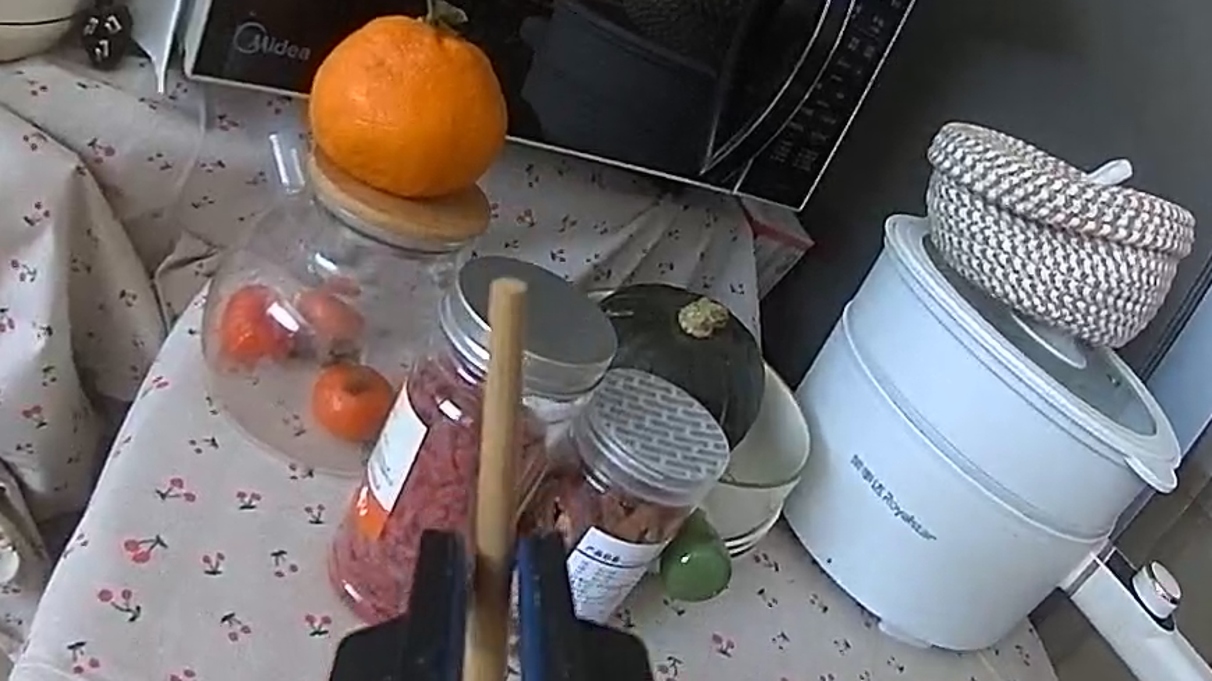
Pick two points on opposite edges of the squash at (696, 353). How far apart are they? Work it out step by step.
Real size ≈ 9.3 cm
Opposite edges: (609, 294), (762, 398)
Size in the image = √((762 - 609)² + (398 - 294)²) = 185 px
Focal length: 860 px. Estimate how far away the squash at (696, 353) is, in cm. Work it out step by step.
Distance = focal length × real size / size in the image = 860 × 9.3 / 185 = 43.2 cm
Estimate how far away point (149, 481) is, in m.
0.334
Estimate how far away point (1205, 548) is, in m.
1.613
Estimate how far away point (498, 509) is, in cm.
13.5
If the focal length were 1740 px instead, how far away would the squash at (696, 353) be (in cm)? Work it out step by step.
Distance = focal length × real size / size in the image = 1740 × 9.3 / 185 = 87.5 cm
